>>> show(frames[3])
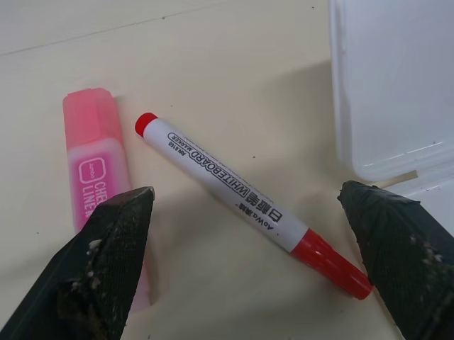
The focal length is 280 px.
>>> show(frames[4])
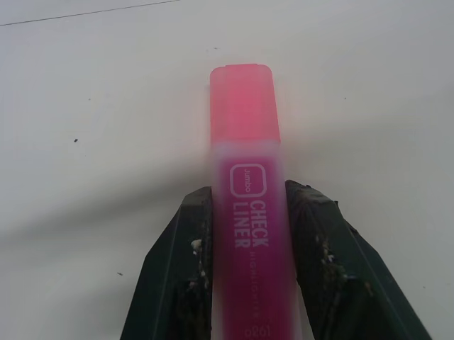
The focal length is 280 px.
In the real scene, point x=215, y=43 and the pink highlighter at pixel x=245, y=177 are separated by 8 centimeters, point to point.
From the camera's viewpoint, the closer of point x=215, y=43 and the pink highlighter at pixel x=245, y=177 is the pink highlighter at pixel x=245, y=177.
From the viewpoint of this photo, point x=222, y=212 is 8 centimeters away.
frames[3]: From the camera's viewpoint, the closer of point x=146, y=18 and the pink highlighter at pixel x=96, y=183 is the pink highlighter at pixel x=96, y=183.
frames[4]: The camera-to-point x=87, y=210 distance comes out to 10 centimeters.
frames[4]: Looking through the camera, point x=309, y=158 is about 11 centimeters away.
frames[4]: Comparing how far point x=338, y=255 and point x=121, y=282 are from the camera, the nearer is point x=338, y=255.
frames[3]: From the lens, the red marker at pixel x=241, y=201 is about 12 centimeters away.
